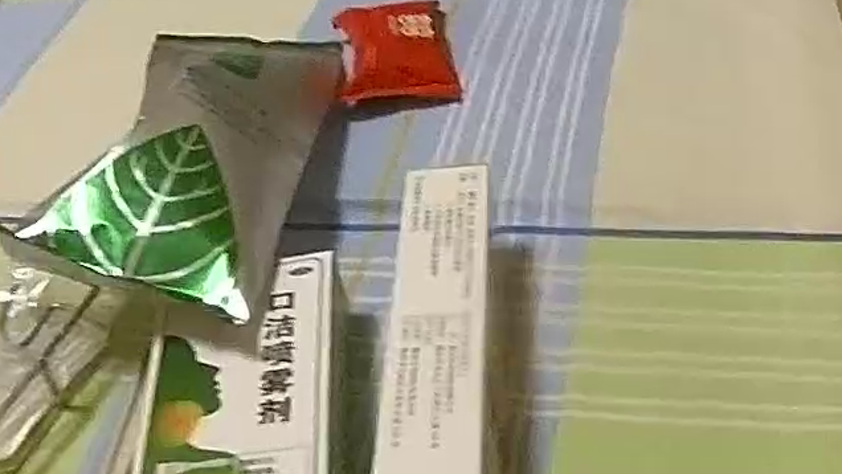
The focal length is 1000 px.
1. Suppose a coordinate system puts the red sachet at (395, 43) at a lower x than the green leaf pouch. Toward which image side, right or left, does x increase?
Left
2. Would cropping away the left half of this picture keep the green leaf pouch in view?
No
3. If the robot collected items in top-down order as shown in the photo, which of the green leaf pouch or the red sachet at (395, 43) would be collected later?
The green leaf pouch
